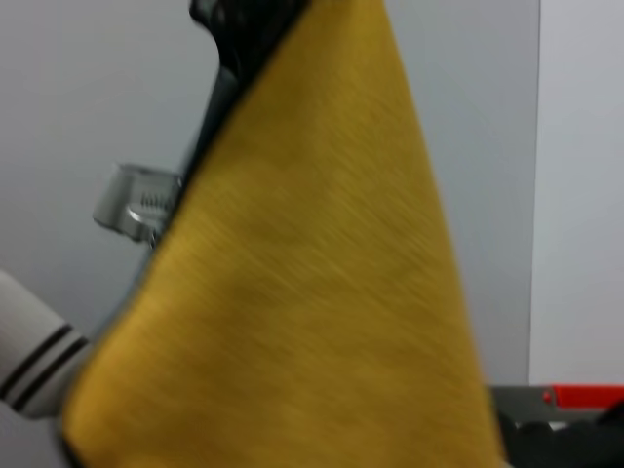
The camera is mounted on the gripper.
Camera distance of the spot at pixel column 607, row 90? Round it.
About 78 centimetres from the camera.
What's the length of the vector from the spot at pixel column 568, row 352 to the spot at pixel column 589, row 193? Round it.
That's roughly 21 centimetres.
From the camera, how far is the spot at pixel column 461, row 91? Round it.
83 centimetres from the camera.
